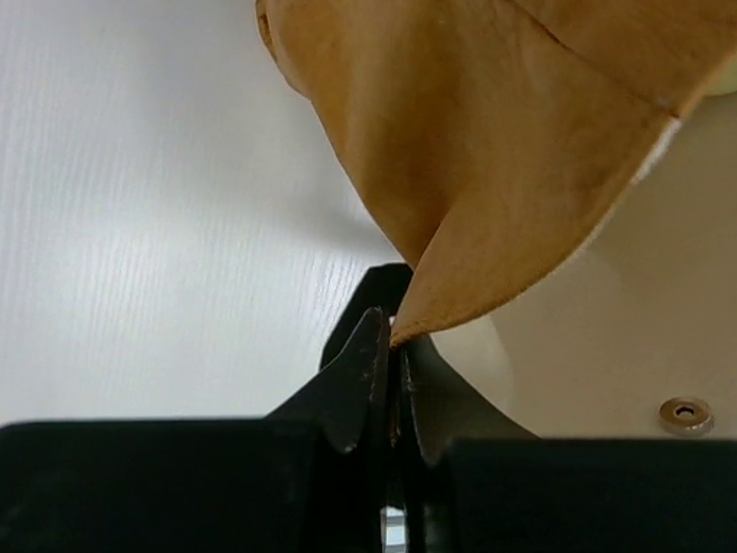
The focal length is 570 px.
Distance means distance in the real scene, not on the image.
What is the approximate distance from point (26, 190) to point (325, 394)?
0.937ft

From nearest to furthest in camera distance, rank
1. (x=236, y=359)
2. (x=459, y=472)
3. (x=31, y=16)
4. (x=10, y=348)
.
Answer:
(x=459, y=472) → (x=31, y=16) → (x=10, y=348) → (x=236, y=359)

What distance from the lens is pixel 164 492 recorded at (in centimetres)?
3.4

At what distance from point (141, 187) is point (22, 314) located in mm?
98

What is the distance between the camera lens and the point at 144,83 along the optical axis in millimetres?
307

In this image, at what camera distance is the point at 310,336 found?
393mm

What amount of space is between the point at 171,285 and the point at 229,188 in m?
0.069

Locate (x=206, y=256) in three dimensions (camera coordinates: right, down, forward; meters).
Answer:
(-0.099, -0.012, 0.350)

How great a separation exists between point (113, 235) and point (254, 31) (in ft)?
0.461

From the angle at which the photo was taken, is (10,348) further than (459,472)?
Yes

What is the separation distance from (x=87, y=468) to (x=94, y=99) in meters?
0.315

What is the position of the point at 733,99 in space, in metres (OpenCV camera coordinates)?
(0.200, -0.097, 0.301)

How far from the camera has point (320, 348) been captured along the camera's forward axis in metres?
0.399

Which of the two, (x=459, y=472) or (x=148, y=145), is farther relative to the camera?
(x=148, y=145)

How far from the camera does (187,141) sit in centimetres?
32.4

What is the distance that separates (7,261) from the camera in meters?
0.316

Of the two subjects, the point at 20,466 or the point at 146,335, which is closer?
the point at 20,466

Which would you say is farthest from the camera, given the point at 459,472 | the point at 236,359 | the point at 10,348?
the point at 236,359

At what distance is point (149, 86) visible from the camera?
30.8 centimetres

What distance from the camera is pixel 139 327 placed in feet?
1.154

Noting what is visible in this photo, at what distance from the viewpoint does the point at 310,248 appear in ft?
1.216

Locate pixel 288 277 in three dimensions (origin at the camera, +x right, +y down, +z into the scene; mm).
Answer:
(-52, 0, 373)

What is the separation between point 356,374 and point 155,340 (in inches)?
11.38
